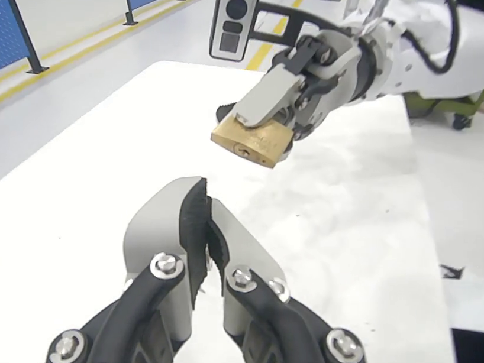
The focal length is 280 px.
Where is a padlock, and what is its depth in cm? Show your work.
Location: (251, 139)
Opposite edges: (220, 122), (286, 150)
Span in the image = sqrt((286 - 220)^2 + (150 - 122)^2) = 72 px
Physical span ≈ 4.6 cm
Depth = focal length * physical span / span in the image = 280 * 4.6 / 72 = 17.9 cm
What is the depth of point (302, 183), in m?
0.40
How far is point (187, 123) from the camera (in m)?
0.52
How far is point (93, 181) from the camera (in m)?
0.41
